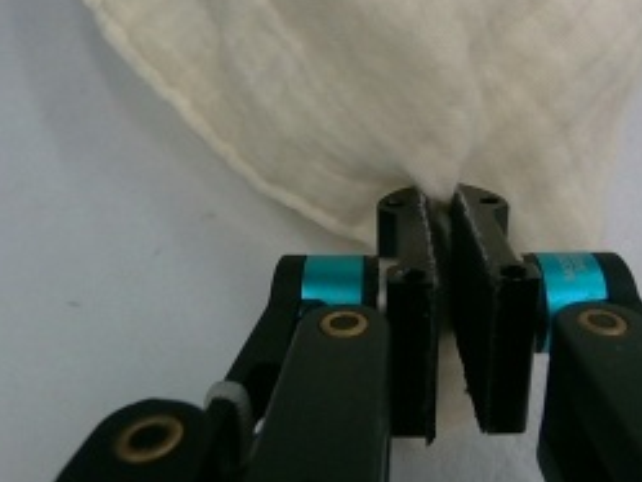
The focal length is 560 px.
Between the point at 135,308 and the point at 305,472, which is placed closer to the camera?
the point at 305,472

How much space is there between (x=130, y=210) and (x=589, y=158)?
0.108 metres

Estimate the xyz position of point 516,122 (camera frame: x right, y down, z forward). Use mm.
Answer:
(45, -27, 122)

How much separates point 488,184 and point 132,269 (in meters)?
0.082

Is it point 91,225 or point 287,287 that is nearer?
point 287,287

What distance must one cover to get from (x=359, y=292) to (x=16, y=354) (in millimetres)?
84

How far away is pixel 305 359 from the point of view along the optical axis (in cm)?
6.6

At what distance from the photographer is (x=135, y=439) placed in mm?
59

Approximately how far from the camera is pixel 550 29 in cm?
13.2

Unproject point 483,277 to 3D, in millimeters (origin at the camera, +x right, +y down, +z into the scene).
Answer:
(24, 5, 80)

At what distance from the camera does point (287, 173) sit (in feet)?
0.418

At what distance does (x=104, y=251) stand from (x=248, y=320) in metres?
0.039

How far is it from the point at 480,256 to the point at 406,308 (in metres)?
0.015

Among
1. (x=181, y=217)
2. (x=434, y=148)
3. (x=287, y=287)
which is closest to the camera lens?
(x=287, y=287)

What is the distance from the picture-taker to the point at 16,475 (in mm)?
116

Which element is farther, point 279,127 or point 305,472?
point 279,127

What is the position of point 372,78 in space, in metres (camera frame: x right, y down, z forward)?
(0.012, -0.036, 0.123)

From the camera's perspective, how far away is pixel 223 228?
134 millimetres

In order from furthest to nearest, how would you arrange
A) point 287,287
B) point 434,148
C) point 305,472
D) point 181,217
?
1. point 181,217
2. point 434,148
3. point 287,287
4. point 305,472

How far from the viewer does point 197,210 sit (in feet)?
0.451

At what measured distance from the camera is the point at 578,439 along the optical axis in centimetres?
6.5

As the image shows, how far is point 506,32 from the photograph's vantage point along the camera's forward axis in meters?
0.131

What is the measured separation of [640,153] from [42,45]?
16.8 centimetres
